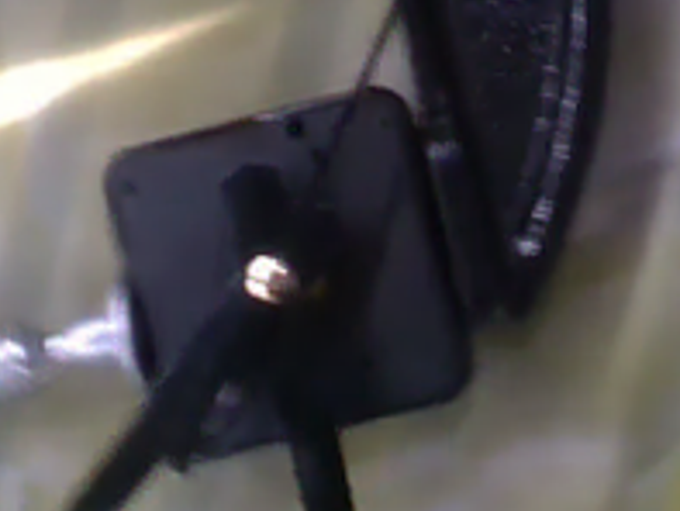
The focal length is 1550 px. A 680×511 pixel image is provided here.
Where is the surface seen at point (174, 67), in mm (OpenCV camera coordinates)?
(-30, -34, 284)

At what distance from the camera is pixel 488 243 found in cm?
25.9

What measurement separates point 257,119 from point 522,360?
6.6 cm

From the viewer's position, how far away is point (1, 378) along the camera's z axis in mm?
270

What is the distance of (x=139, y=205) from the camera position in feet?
0.858

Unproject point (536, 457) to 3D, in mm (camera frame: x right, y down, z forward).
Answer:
(36, 36, 283)

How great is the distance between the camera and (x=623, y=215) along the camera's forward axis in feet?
0.917

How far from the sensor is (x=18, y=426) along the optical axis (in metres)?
0.290

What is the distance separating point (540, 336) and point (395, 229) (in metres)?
0.041

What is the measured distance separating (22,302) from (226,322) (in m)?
0.051

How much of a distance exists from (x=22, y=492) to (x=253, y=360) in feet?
0.195

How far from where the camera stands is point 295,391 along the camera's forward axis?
0.849 ft

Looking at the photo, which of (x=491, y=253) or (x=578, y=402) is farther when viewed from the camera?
(x=578, y=402)

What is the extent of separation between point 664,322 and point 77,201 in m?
0.108

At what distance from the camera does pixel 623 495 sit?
0.282 m

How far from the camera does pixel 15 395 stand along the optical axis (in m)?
0.289

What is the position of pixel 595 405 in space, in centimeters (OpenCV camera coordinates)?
(4.6, 2.7, 28.2)

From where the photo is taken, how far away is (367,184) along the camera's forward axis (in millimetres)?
258

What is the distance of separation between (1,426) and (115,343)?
3.9 cm

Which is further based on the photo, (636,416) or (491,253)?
(636,416)

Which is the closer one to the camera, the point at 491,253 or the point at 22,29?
the point at 491,253
